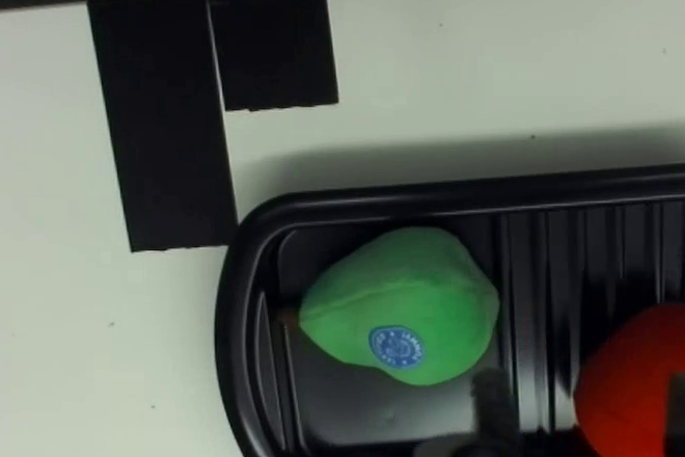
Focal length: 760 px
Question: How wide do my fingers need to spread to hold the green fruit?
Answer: Roughly 6.9cm.

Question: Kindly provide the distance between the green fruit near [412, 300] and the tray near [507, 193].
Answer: Roughly 6.5cm.

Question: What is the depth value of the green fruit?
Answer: Roughly 28.9cm.

